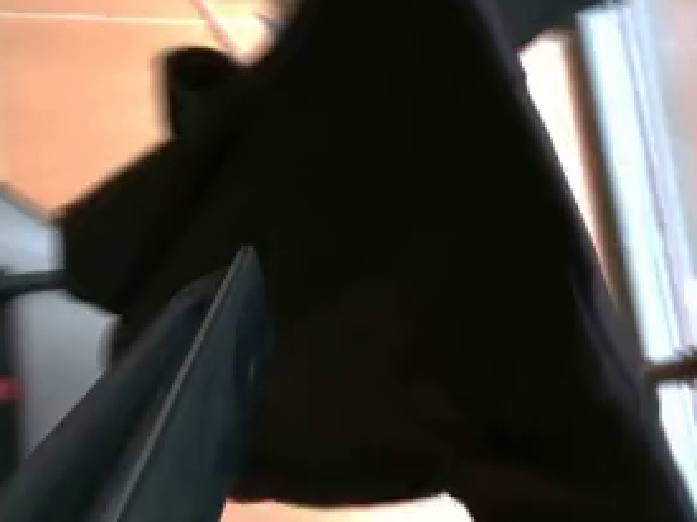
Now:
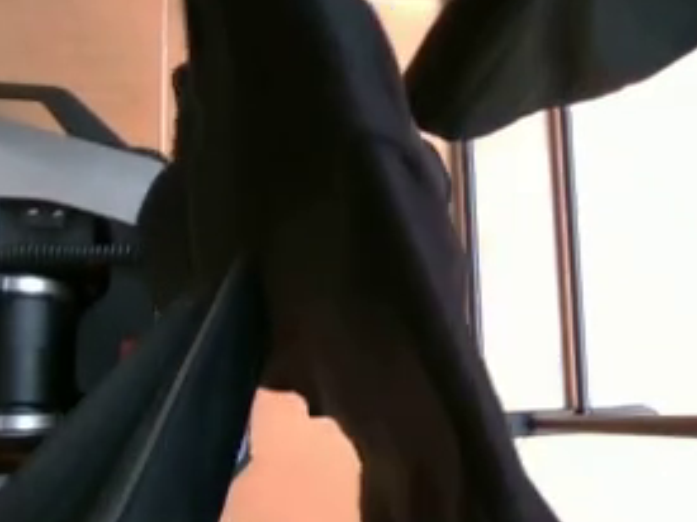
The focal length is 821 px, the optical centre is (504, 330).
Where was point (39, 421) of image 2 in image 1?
out of view
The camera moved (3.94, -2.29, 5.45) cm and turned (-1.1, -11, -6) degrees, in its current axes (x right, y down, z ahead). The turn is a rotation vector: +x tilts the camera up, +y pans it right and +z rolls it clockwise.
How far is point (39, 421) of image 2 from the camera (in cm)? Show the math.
Same point in image 1: out of view, so can't triangulate
Estimated depth ≈ 93.5 cm
